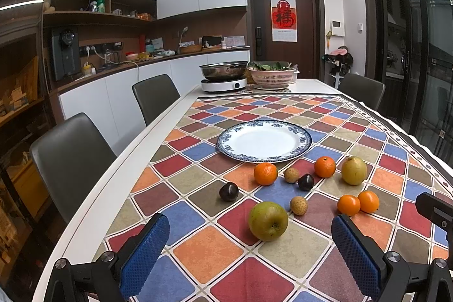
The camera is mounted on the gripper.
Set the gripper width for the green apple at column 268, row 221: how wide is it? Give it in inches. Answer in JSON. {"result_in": 1.9}
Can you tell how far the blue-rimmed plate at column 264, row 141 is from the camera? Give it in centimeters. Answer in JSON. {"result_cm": 46.5}
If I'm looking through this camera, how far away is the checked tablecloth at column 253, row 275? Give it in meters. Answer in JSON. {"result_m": 0.194}
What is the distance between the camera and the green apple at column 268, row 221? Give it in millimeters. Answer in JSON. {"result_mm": 216}
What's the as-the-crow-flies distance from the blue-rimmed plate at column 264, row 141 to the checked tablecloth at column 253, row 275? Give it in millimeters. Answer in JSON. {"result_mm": 322}
